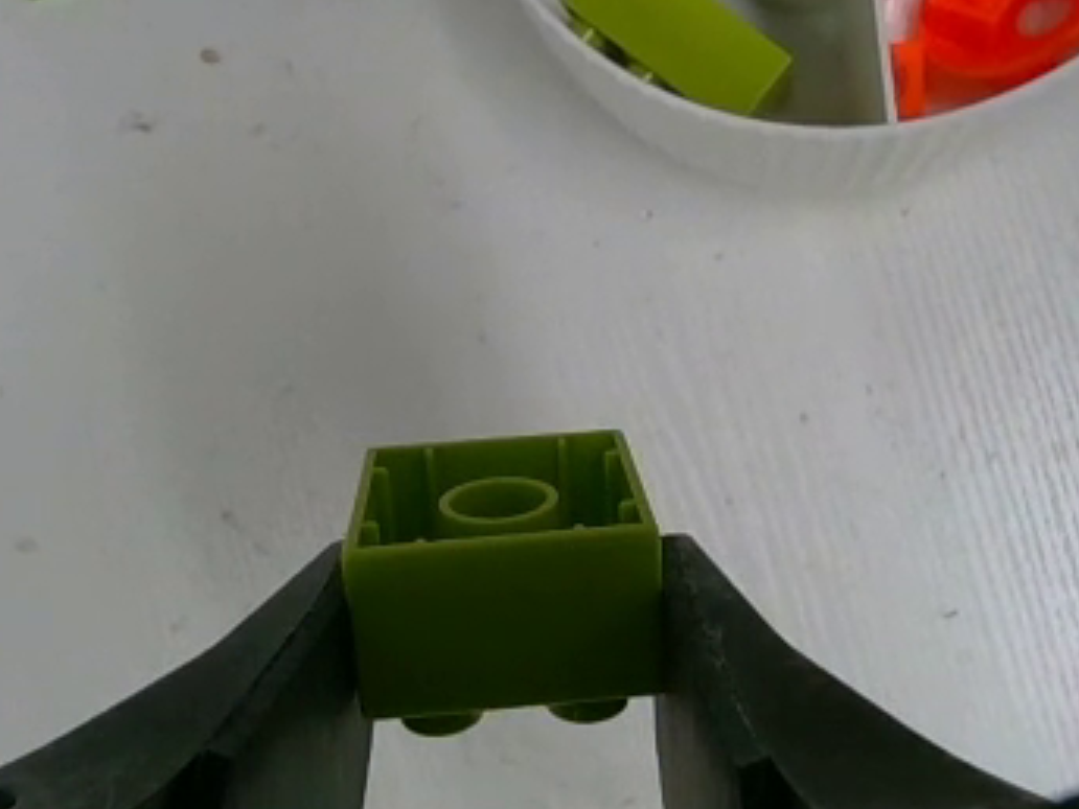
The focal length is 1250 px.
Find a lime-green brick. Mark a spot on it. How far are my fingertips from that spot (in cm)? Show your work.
Where the fingertips would meet: pixel (518, 567), depth ~ 14.9 cm
Lime-green brick: pixel (500, 572), depth ~ 12.4 cm
Ahead = object depth - fingertip depth = 12.4 - 14.9 = -2.5 cm
Right of the fingertips ~ -0.1 cm
Down from the fingertips ~ -0.3 cm
Distance = sqrt(ahead**2 + right**2 + down**2) = sqrt((-2.5)**2 + (-0.1)**2 + (-0.3)**2) = 2.5 cm
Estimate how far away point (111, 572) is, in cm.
34.0
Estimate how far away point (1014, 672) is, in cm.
30.5
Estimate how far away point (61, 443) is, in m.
0.342
